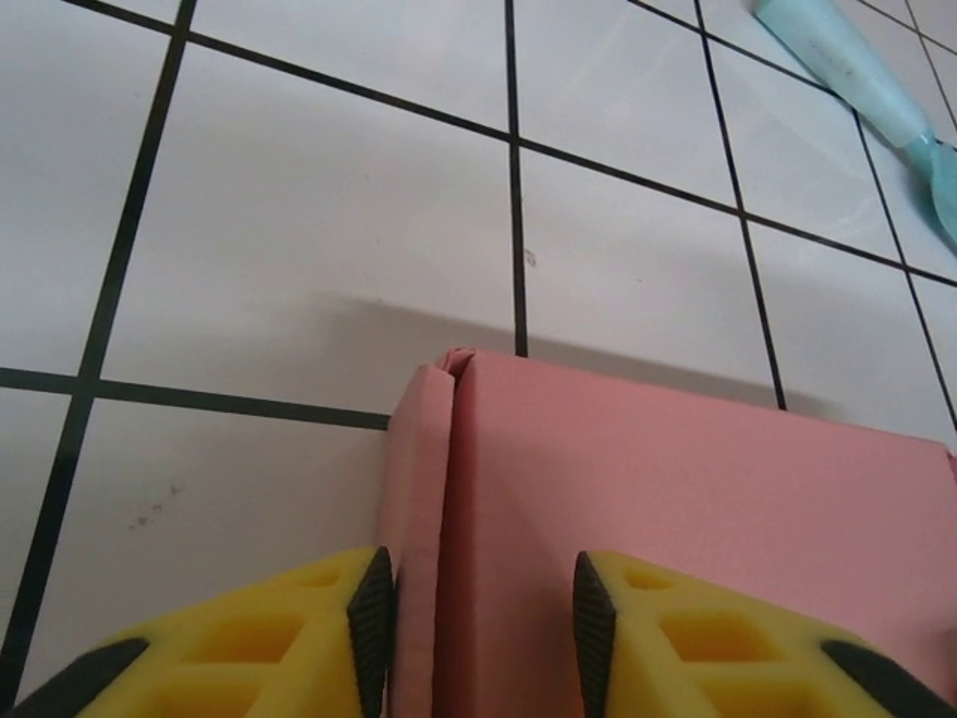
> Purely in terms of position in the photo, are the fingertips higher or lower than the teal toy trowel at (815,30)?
lower
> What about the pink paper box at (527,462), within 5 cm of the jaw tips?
yes
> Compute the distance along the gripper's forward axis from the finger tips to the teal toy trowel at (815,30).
about 25.3 cm
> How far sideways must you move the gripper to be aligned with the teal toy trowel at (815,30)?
right by 15.9 cm
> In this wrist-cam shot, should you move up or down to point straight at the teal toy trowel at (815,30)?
up
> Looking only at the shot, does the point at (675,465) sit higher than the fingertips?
yes
